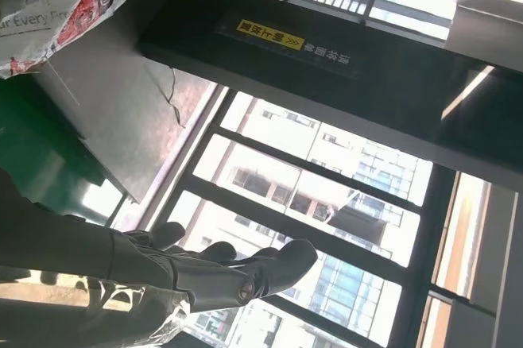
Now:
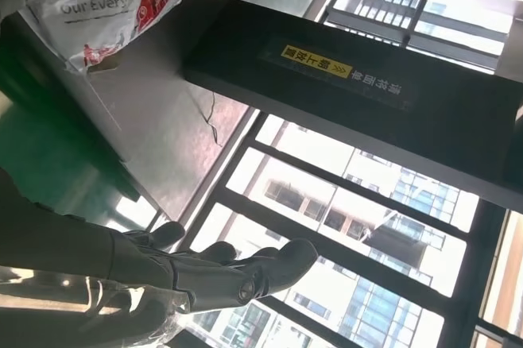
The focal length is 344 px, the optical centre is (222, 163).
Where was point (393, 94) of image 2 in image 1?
[343, 64]
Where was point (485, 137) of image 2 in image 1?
[425, 102]
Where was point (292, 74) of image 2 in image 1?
[249, 47]
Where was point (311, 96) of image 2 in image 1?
[267, 68]
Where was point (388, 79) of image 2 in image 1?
[338, 50]
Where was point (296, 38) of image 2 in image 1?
[251, 13]
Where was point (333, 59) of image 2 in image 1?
[287, 32]
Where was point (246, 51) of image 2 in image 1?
[203, 26]
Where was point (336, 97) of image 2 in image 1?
[291, 68]
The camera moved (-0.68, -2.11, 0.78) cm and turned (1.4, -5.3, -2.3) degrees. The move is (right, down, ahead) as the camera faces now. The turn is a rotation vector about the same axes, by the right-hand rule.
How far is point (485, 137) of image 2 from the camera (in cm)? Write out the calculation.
Match in image 1: (425, 102)
Lens distortion: small
Without the rotation = (425, 102) rotated by (-1.4, 5.3, 2.3) degrees = (472, 116)
Shift in y = 116 - 137 = -21 px
Pixels from centre = 116 - 163 = -47 px
Depth = (focal length * move down - pixels from centre * move ahead) / shift = (344 * (-2.11) - (-47) * 0.78) / (-21) = (-725.84 - (-36.66)) / (-21) = -689.18 / (-21) = 32.8 cm
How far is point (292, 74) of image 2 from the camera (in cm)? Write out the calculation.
Match in image 1: (249, 47)
Lens distortion: small
Without the rotation = (249, 47) rotated by (-1.4, 5.3, 2.3) degrees = (286, 57)
Shift in y = 57 - 74 = -17 px
Pixels from centre = 57 - 163 = -106 px
Depth = (focal length * move down - pixels from centre * move ahead) / shift = (344 * (-2.11) - (-106) * 0.78) / (-17) = (-725.84 - (-82.68)) / (-17) = -643.16 / (-17) = 37.8 cm
